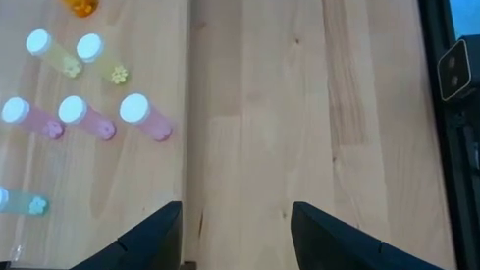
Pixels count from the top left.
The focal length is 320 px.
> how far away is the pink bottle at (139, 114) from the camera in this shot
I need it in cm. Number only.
27.1
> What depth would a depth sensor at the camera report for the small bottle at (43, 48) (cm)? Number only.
32.4
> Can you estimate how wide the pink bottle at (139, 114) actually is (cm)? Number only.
2.3
